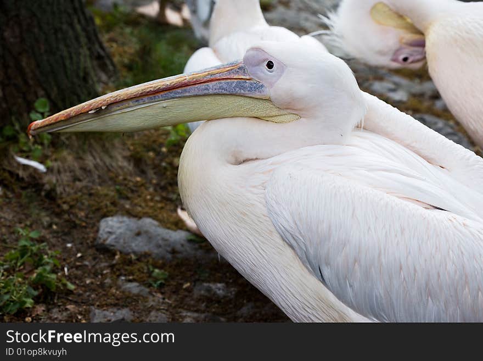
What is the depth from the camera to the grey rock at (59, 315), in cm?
304.9
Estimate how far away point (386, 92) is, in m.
5.35
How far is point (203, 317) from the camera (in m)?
3.19
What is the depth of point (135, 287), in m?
3.30
